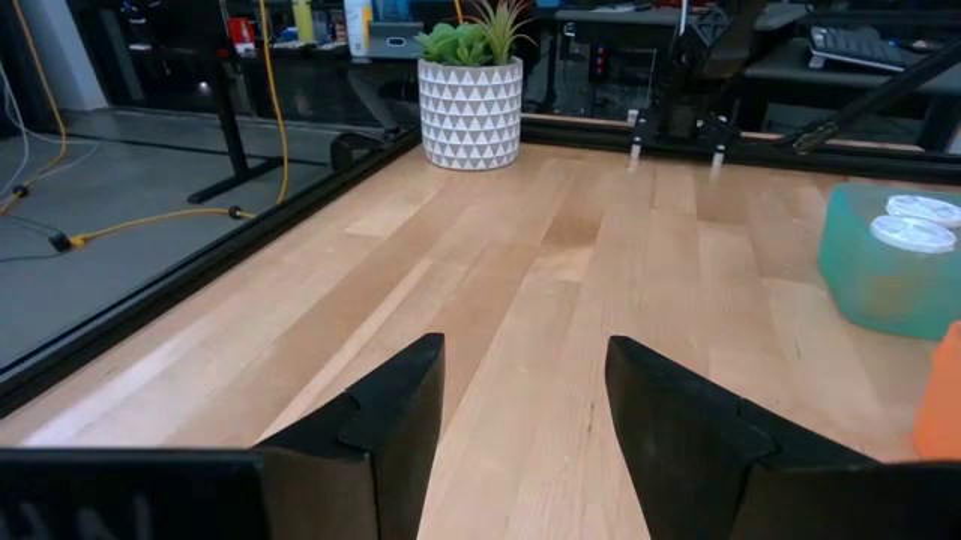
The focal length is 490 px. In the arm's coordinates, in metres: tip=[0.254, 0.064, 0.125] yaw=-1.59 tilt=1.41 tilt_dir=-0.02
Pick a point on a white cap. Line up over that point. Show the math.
White cap: at (936, 210)
Going straight down, the gripper lands: below the image
Error right in the image ≈ 0.326 m
Error up in the image ≈ 0.251 m
Image right, in the arm's axes = (cos(yaw), sin(yaw)) = (cos(-1.59), sin(-1.59)) = (-0.019, -1.000)
Image up, in the arm's axes = (-sin(yaw), cos(yaw)) = (1.000, -0.019)
Move = error right · image right + error up · image up = 0.326 · (-0.019, -1.000) + 0.251 · (1.000, -0.019) = (0.245, -0.331) m
Target = tip + move = (0.254, 0.064) + (0.245, -0.331) = (0.499, -0.267) m
Distance to move = √(0.245² + (-0.331)²) = 0.412 m
Already lined up (within 0.02 m)? 0.412 ≥ 0.02, so no
